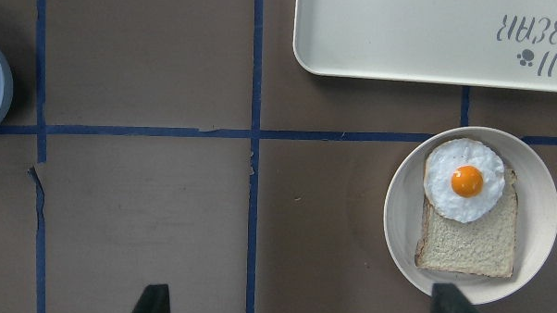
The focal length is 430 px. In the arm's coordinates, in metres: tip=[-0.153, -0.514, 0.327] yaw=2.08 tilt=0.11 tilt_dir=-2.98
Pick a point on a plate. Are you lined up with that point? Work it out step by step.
Plate: at (535, 186)
Going straight down, the gripper lands at: (266, 189)
Offset right in the picture ≈ 0.300 m
Offset up in the picture ≈ -0.002 m
Picture right, in the arm's axes = (cos(yaw), sin(yaw)) = (cos(2.08), sin(2.08)) = (-0.487, 0.873)
Picture up, in the arm's axes = (-sin(yaw), cos(yaw)) = (-0.873, -0.487)
Move = offset right × picture right + offset up × picture up = 0.300 × (-0.487, 0.873) + (-0.002) × (-0.873, -0.487) = (-0.144, 0.263) m
Target = tip + move = (-0.153, -0.514) + (-0.144, 0.263) = (-0.297, -0.251) m
Distance to move = √((-0.144)² + 0.263²) = 0.300 m
Lined up (within 0.02 m)? 0.300 ≥ 0.02, so no
